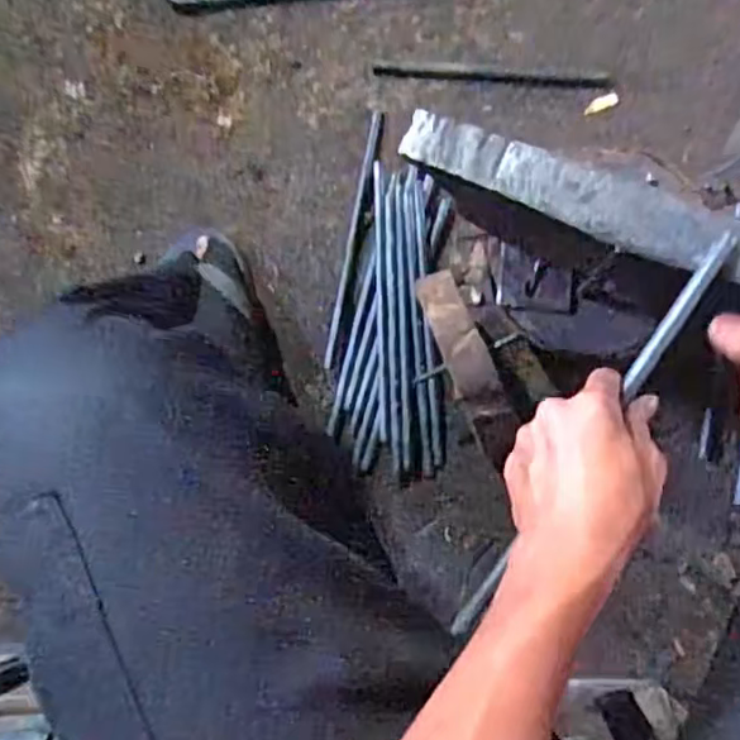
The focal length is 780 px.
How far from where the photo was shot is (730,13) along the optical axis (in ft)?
2.889

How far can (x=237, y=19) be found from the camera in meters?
0.947

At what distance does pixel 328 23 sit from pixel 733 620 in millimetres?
807

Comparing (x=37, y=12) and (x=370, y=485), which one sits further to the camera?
(x=37, y=12)

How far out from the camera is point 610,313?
66.6 centimetres

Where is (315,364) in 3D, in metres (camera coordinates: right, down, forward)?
(-0.057, -0.005, 0.863)

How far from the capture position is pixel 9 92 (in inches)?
38.69

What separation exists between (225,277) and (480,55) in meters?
0.405

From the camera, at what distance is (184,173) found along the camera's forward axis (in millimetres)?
932

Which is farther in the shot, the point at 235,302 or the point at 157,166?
the point at 157,166

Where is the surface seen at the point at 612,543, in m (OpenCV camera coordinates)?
(0.125, 0.089, 0.391)

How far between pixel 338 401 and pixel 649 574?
0.381 metres

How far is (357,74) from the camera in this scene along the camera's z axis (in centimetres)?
92.1

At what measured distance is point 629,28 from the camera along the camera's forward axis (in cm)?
89.4

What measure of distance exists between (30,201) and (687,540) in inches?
32.81

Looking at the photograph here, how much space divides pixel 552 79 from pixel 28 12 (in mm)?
643

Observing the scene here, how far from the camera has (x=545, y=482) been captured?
427mm

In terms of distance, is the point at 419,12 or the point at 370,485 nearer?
the point at 370,485

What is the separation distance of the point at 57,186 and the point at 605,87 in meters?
0.651

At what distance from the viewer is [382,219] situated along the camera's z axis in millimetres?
867

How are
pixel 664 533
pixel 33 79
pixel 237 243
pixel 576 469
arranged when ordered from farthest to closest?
pixel 33 79 > pixel 237 243 > pixel 664 533 > pixel 576 469

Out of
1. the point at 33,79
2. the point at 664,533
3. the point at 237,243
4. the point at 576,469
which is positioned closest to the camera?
the point at 576,469

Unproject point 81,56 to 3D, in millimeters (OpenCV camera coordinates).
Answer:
(-343, -378, 981)
